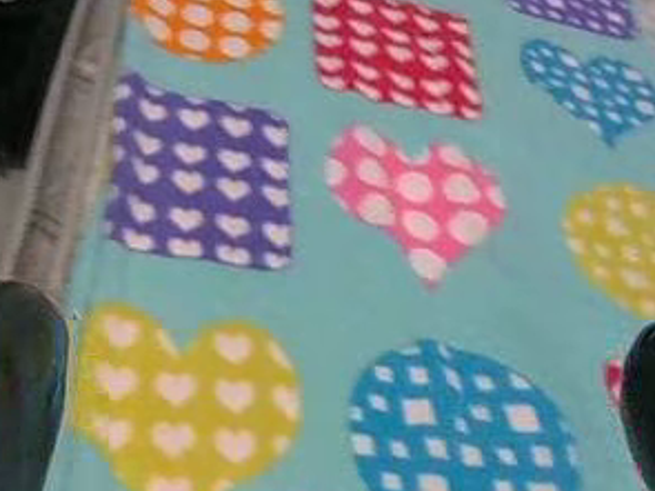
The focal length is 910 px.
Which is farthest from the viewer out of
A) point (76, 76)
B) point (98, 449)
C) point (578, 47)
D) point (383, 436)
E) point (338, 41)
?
point (578, 47)

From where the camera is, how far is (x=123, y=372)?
44.3 centimetres

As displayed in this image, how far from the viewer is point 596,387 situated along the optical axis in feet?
1.736

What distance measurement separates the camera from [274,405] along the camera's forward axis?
45.7cm

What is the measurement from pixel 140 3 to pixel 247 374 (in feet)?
1.026

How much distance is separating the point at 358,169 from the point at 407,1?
0.225 meters

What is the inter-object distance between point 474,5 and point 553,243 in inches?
10.69

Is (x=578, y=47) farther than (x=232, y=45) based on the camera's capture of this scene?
Yes

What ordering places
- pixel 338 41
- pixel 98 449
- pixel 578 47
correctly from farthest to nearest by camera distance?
pixel 578 47 → pixel 338 41 → pixel 98 449

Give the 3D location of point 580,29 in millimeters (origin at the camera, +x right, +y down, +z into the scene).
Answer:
(224, -191, 817)

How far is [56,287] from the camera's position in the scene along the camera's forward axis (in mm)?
465

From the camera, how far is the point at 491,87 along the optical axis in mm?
711

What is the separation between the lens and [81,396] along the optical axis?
426 millimetres

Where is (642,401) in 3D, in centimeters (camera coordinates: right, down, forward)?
(3.5, 1.7, 10.1)

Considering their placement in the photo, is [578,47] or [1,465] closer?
[1,465]

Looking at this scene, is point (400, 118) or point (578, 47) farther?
point (578, 47)

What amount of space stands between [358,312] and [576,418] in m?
0.136

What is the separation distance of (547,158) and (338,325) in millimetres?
250

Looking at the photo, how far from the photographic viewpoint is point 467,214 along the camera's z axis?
602mm

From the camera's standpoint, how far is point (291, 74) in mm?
646

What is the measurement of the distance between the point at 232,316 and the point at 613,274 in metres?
0.269

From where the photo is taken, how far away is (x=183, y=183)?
544 millimetres

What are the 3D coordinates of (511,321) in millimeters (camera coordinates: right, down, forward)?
(111, 46, 547)
